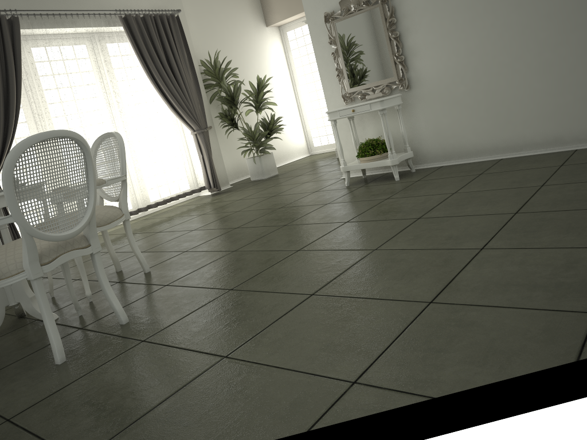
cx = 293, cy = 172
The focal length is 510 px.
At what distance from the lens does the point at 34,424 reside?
1843 millimetres

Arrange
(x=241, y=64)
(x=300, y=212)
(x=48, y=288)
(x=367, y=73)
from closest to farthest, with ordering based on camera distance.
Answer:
(x=48, y=288) < (x=300, y=212) < (x=367, y=73) < (x=241, y=64)

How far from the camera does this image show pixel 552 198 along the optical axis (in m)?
3.06

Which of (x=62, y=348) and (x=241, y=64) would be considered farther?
(x=241, y=64)

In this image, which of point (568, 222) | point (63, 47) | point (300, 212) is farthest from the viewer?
point (63, 47)

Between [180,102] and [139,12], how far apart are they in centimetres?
127

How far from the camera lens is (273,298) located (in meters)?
2.53

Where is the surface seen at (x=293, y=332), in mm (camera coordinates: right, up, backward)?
(1, -658, -2083)

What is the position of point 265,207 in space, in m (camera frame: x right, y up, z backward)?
(-0.29, -0.36, -5.19)

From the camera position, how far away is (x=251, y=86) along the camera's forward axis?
7.92 m

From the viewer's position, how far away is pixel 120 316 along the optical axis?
8.78ft

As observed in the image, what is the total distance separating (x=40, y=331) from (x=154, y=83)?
4289 millimetres

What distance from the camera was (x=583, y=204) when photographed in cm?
280

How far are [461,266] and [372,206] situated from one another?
5.60ft

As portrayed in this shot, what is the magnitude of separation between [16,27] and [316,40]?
323cm

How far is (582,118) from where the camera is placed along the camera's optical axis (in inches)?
167

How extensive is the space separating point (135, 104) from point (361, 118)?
299 centimetres

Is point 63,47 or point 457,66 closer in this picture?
point 457,66

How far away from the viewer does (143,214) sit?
22.5 feet

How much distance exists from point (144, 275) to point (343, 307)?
6.28 feet

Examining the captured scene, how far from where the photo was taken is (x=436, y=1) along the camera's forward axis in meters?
4.75

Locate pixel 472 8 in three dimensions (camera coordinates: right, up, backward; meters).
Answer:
(1.61, 1.48, -4.57)
